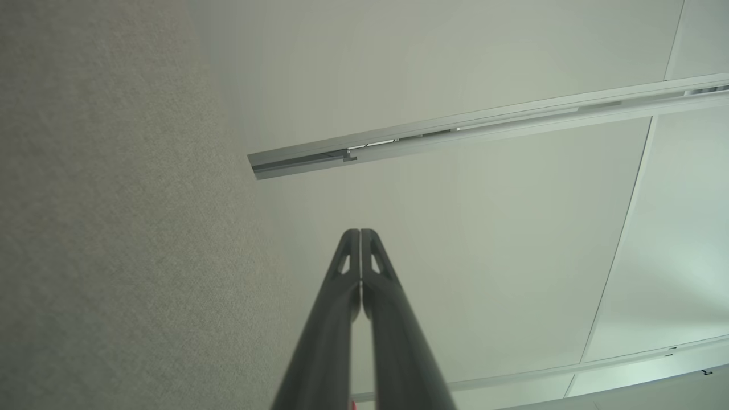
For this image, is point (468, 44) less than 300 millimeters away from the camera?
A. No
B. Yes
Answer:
A
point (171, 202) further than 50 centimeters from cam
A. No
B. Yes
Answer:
A
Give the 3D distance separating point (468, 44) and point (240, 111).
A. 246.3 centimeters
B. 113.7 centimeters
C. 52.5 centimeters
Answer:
C
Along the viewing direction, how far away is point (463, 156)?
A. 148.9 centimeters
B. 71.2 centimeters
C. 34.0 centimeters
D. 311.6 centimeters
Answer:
B
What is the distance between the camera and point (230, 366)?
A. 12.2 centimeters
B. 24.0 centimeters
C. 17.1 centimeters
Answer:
B
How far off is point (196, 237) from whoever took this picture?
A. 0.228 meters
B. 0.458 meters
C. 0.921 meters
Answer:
A
